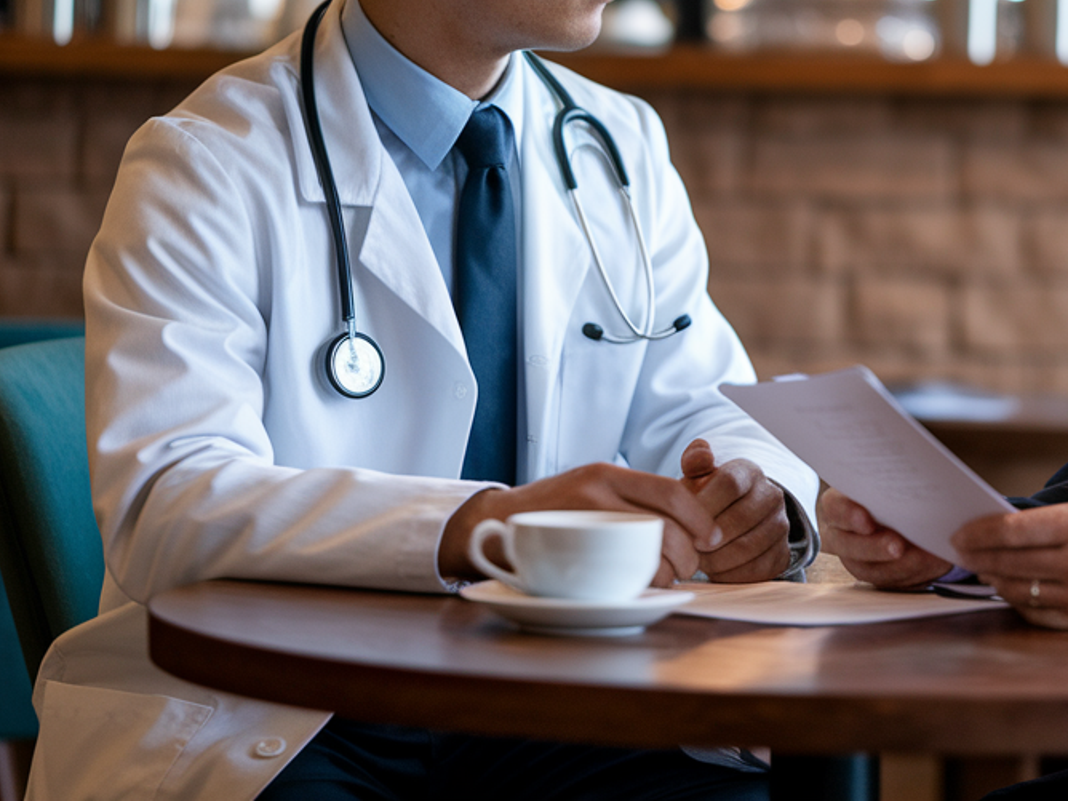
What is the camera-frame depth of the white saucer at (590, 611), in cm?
271.1
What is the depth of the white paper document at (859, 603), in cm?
285.4
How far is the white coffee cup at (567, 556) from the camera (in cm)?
271.9
